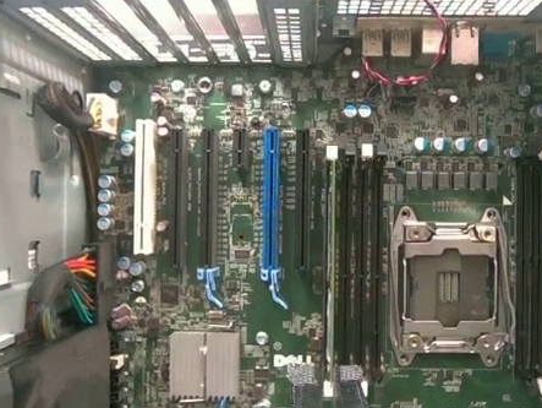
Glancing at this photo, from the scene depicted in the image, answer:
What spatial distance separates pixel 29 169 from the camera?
26.8 centimetres

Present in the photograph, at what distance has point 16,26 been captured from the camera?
0.824 feet

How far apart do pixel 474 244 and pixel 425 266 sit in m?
0.03

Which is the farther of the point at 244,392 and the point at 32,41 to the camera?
the point at 244,392

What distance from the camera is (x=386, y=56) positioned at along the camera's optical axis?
0.31 metres

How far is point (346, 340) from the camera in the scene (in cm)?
31.4

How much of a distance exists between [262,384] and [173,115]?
0.19 metres

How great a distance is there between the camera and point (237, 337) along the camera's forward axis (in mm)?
318

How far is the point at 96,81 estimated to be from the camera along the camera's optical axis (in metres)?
0.33

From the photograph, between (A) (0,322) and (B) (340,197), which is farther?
(B) (340,197)

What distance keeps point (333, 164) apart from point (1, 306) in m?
0.19

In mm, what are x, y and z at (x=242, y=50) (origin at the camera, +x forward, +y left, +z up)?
(295, 17, 93)

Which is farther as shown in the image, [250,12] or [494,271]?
[494,271]

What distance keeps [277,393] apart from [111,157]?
193mm

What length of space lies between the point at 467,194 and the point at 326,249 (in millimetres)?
101

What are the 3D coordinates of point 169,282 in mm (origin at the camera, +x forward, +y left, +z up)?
(327, 67, -52)

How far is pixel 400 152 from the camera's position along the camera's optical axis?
0.32 metres

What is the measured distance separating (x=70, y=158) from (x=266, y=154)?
0.12m

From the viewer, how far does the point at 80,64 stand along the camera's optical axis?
0.32m

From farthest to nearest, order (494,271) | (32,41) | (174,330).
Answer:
(174,330) → (494,271) → (32,41)

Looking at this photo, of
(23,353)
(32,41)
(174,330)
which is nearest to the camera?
(23,353)

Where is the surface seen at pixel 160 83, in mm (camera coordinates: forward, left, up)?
(329, 74, 81)

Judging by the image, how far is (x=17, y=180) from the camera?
25.7 centimetres
